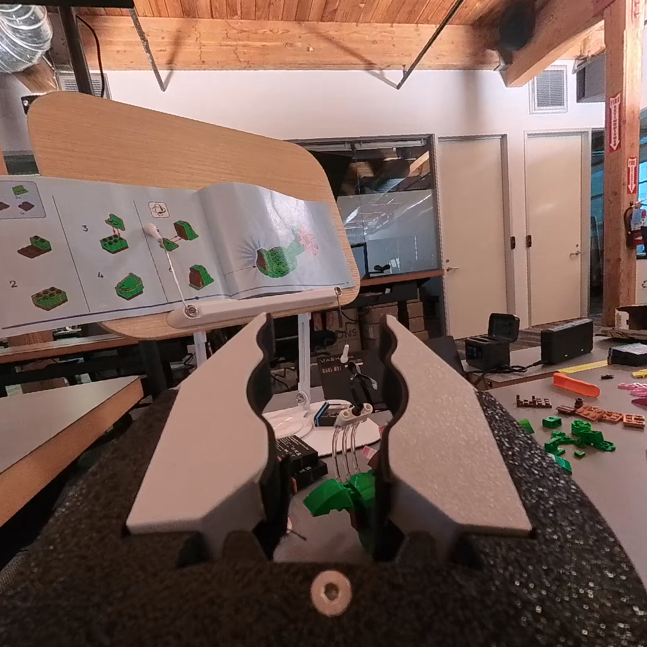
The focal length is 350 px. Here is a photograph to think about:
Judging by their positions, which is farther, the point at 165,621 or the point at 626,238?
the point at 626,238

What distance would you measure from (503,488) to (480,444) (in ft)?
0.037

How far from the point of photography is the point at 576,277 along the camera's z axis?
4811 millimetres

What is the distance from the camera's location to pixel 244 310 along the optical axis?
35.3cm

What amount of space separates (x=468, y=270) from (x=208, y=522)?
481.0cm

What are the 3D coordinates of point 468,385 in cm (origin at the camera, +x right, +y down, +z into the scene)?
(4.0, 1.8, 9.4)

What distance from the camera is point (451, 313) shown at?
14.544 feet

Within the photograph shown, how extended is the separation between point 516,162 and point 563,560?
535.2 centimetres

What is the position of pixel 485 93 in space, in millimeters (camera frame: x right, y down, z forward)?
(1889, -2636, 4269)

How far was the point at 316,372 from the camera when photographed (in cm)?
355.9

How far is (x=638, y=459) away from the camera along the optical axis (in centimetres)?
27.7

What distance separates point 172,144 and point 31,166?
13.482 feet

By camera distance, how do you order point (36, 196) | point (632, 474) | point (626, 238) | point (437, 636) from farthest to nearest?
1. point (626, 238)
2. point (36, 196)
3. point (632, 474)
4. point (437, 636)

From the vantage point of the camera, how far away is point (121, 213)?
0.326 meters

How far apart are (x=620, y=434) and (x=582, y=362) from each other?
0.954 feet

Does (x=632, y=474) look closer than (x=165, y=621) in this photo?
No

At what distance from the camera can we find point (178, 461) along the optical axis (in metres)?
0.071

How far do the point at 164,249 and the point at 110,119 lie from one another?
0.438ft

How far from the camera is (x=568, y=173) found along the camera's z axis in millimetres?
4643

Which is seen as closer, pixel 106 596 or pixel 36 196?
pixel 106 596

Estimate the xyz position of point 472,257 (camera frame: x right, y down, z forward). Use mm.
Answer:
(1890, -801, 4446)

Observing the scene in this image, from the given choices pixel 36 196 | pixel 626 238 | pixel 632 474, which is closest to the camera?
pixel 632 474

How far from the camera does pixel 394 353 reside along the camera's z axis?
0.351 ft
